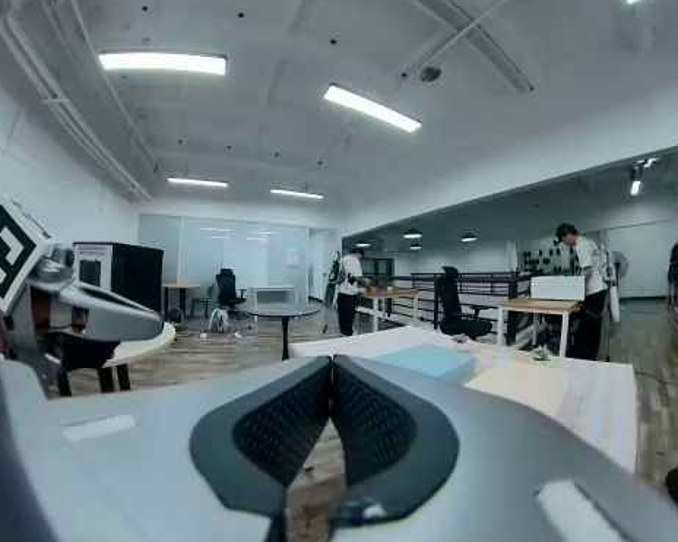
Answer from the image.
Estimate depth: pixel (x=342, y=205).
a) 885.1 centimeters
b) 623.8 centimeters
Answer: b
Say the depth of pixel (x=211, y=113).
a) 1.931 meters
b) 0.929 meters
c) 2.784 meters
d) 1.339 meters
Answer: c
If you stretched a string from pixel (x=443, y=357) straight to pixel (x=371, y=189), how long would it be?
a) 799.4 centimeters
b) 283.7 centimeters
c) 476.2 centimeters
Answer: c
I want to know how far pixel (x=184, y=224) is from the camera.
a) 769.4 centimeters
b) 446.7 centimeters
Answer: b
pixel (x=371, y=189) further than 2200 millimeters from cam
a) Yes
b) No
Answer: a
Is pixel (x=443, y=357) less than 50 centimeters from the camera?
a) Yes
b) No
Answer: b
